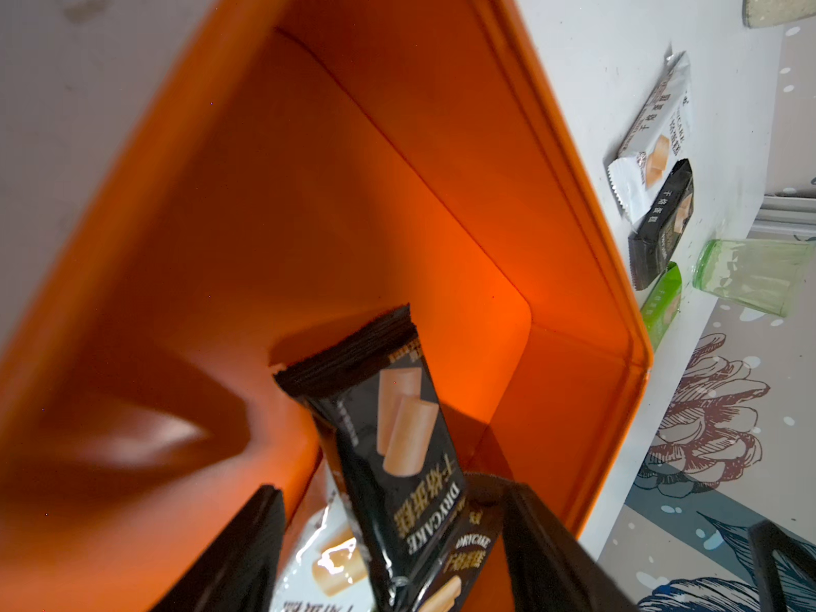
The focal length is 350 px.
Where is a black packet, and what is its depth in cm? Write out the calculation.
Location: (364, 387)
Edges: (341, 341), (438, 558)
Apparent span = √((438 - 341)² + (558 - 341)²) = 238 px
True span ≈ 7.5 cm
Distance = focal length × true span / apparent span = 350 × 7.5 / 238 = 11.0 cm
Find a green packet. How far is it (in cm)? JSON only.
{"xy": [659, 309], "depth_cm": 30.2}
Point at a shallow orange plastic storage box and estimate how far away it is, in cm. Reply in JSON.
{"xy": [347, 170], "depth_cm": 10.2}
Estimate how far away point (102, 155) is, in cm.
7.0
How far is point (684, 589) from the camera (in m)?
0.494
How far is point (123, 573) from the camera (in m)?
0.093
